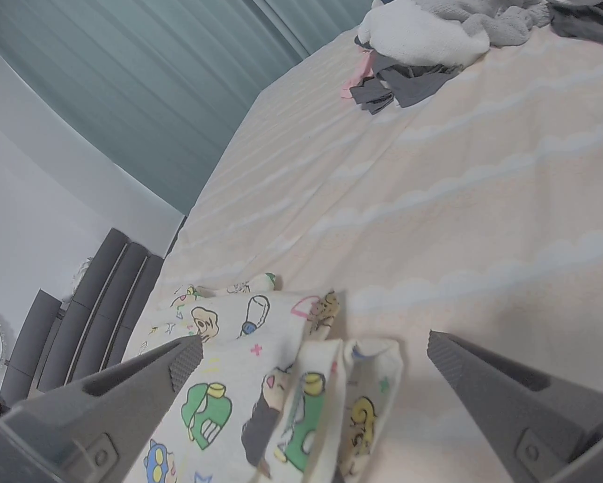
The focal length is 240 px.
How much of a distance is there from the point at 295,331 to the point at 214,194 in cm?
49.4

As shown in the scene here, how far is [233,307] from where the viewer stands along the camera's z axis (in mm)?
184

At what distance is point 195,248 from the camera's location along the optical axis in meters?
0.444

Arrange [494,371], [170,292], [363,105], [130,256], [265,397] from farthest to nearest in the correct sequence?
[130,256] → [170,292] → [363,105] → [265,397] → [494,371]

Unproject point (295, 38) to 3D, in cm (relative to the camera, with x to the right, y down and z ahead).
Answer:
(-3.8, -101.8, 97.3)

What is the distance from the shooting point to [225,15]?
35.14 inches

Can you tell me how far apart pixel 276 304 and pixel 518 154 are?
20.2cm

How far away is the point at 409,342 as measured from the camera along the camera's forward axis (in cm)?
12.8

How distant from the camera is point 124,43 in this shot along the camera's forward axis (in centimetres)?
94.8

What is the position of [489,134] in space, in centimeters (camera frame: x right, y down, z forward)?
(15.4, -8.4, 15.3)

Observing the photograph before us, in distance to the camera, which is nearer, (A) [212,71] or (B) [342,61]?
(B) [342,61]

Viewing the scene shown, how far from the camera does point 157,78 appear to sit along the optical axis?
1.160 meters

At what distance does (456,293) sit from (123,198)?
2145 mm

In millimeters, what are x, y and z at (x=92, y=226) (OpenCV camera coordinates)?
(-1512, -75, 1427)

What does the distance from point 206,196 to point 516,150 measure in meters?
0.635

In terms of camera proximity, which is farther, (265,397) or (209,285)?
(209,285)

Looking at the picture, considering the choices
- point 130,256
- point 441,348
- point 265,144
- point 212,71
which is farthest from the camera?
point 130,256

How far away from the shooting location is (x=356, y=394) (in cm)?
11.8

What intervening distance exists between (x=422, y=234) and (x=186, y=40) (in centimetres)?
155.4

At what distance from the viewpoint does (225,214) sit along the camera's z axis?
0.427 meters

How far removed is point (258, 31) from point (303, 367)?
144.1 cm

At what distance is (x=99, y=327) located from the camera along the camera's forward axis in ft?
4.151

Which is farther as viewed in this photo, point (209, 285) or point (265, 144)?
point (265, 144)
